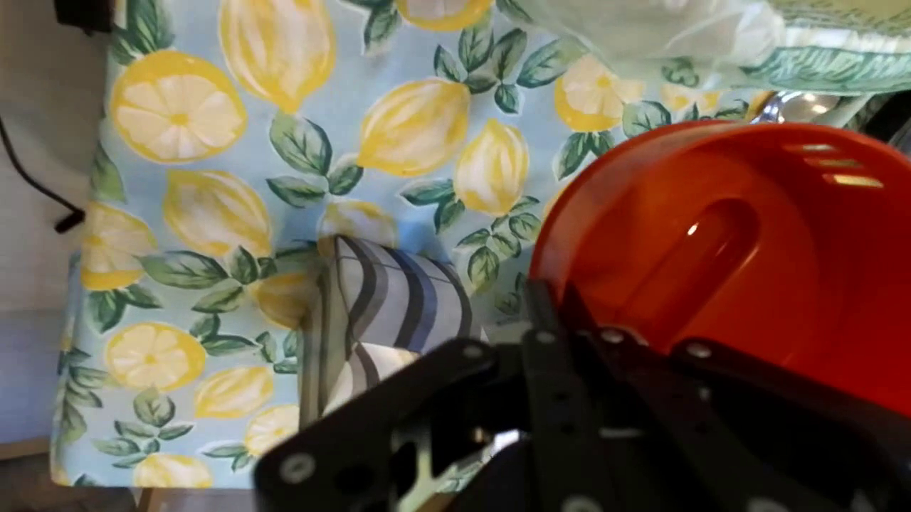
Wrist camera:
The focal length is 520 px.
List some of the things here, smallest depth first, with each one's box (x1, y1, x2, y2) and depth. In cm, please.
1. plastic bag: [497, 0, 911, 95]; 20.0 cm
2. striped box: [299, 236, 485, 427]; 35.9 cm
3. lemon print tablecloth: [52, 0, 757, 488]; 36.0 cm
4. metal spoon: [750, 91, 841, 124]; 46.1 cm

